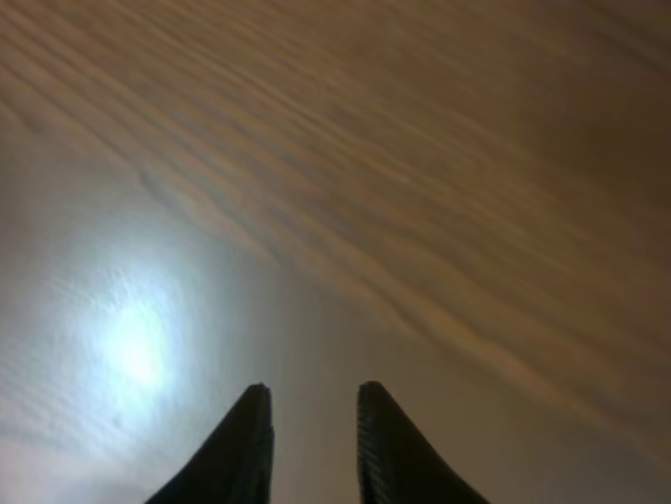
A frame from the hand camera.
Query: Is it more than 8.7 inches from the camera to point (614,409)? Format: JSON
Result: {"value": true}
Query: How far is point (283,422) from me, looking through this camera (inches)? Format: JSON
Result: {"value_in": 11.6}
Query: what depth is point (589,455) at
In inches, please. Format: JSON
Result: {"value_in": 11.5}
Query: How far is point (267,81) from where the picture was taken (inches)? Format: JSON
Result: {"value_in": 10.4}
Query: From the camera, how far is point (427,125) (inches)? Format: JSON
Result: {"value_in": 10.4}
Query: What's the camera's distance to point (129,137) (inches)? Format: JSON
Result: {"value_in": 10.6}
